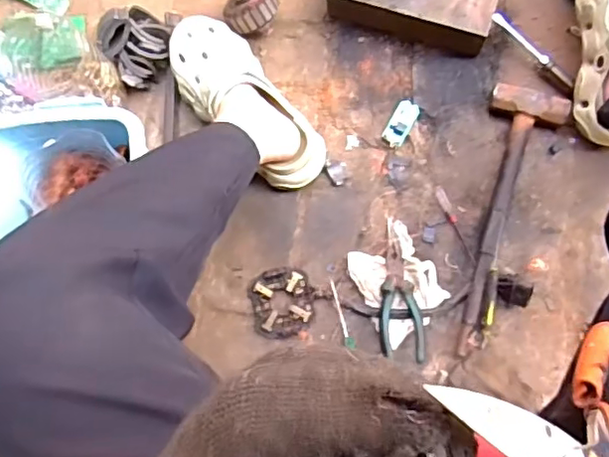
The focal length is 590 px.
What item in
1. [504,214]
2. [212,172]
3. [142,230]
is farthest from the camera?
[504,214]

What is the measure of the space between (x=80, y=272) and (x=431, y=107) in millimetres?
531

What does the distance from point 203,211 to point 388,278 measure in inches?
11.20

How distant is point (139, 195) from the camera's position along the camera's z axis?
523 mm

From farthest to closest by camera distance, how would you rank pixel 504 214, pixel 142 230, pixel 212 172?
pixel 504 214, pixel 212 172, pixel 142 230

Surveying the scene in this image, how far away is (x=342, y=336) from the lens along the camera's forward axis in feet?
2.485

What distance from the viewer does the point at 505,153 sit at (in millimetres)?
760

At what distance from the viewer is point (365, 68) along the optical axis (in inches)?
31.66

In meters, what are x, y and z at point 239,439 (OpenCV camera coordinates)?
(-0.014, 0.047, 0.135)

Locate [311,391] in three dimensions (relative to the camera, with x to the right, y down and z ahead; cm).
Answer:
(0.2, 3.7, 13.6)

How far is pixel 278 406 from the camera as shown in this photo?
136 mm

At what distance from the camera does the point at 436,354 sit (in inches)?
29.80

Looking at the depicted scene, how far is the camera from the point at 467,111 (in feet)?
2.574

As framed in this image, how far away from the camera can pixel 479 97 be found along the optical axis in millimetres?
785

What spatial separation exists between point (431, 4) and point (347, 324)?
428 mm

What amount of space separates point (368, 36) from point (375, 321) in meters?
0.390

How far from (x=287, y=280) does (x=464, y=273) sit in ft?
0.760

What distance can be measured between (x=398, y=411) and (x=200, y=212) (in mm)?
464

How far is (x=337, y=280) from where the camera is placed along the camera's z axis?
0.773 meters

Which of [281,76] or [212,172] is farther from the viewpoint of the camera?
[281,76]

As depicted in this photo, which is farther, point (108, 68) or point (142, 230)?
point (108, 68)

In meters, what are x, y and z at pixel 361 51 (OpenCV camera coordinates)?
(0.080, -0.247, 0.810)
